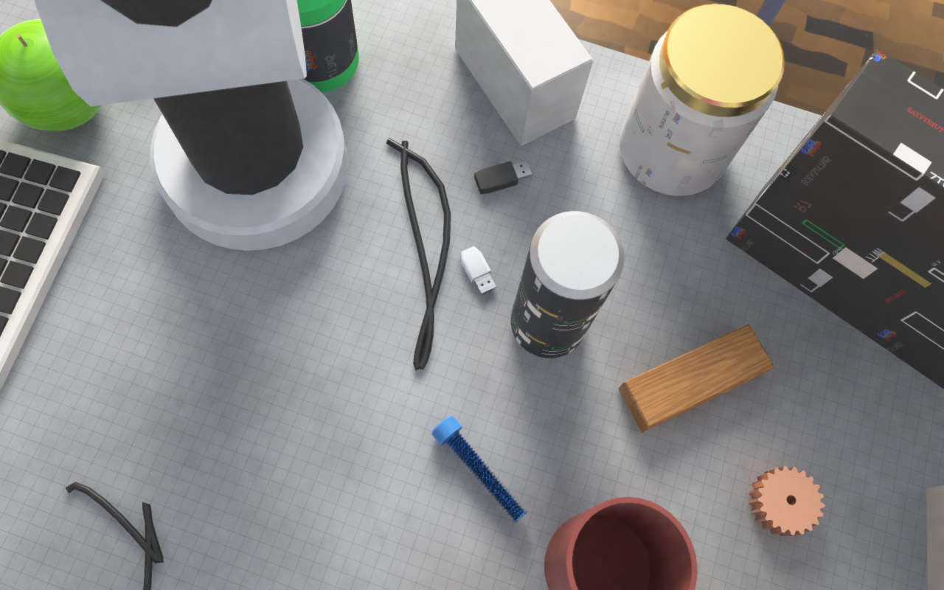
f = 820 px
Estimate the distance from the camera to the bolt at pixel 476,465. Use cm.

It's 53.4 centimeters away.

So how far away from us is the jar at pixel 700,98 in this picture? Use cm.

50.6 centimeters or so.

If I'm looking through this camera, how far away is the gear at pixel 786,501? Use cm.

Close to 53.0 centimeters.

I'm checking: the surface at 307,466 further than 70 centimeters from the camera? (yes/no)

No.

